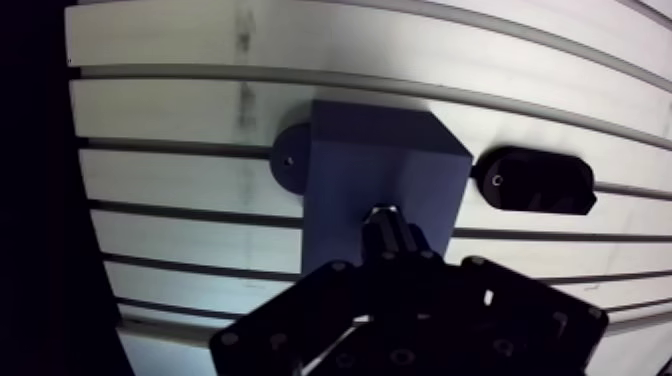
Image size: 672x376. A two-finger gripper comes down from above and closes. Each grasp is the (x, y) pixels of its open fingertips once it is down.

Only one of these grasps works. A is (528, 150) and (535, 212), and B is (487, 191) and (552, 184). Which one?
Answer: A

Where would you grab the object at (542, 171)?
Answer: [[522, 219], [535, 141]]

